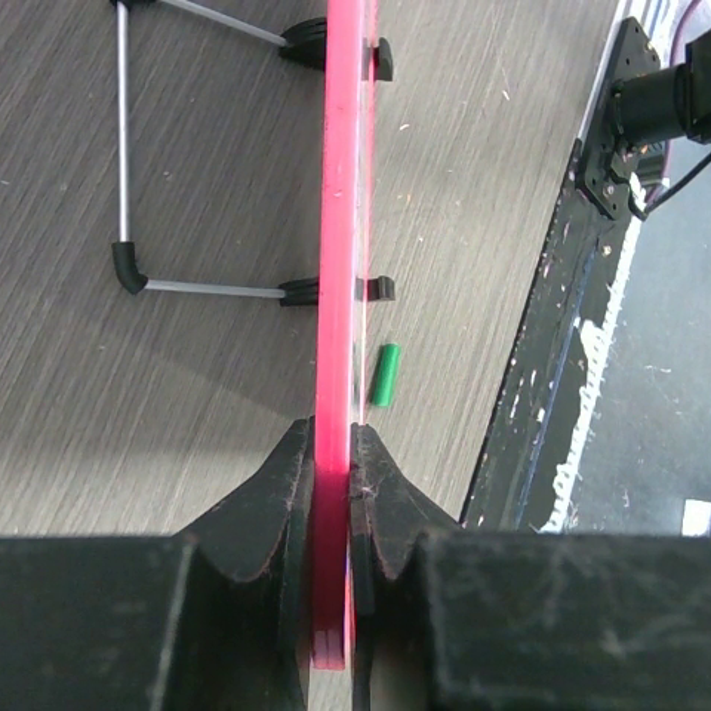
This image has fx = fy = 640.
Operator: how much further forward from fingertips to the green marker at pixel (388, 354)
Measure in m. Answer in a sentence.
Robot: Along where the gripper points, the separation between its tips and the green marker at pixel (388, 354) is 0.193 meters.
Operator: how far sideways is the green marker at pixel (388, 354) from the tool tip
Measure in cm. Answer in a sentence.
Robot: To line the gripper up with the green marker at pixel (388, 354), it needs to move 3.6 centimeters right.
